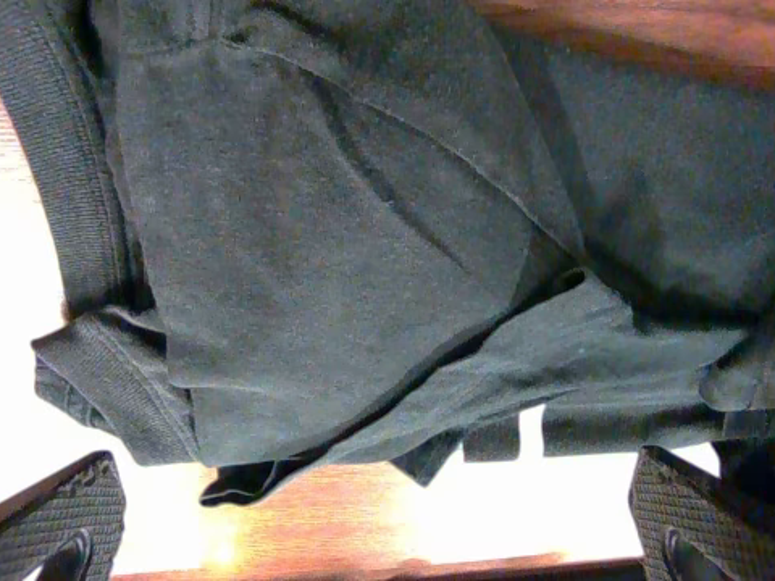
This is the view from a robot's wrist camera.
To grasp the dark cloth at (417, 225), the jaws have to slide right.
For the fingertips to be even with the dark cloth at (417, 225), the arm must advance 2.8 inches.
In the wrist view, the vertical jog that puts the tool tip in line with the dark cloth at (417, 225) is 0.9 inches up.
